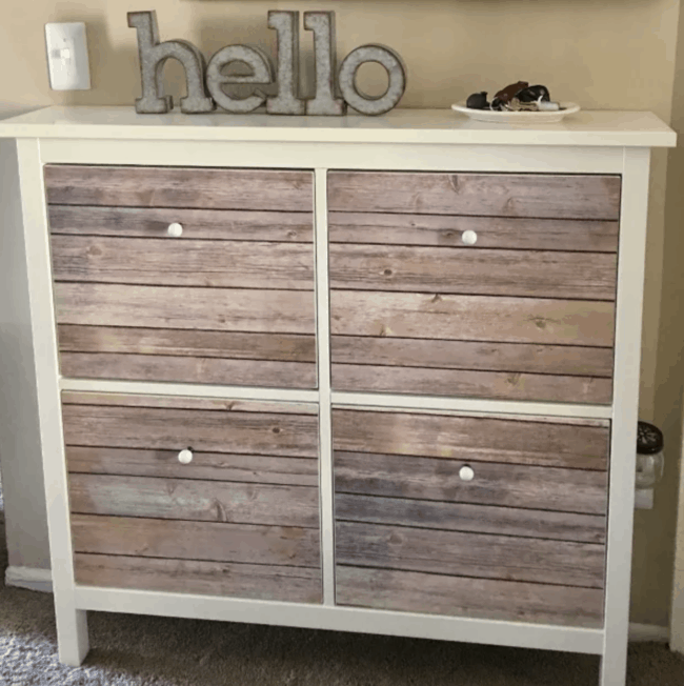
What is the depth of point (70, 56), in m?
2.19
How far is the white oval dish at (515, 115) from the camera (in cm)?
183.4
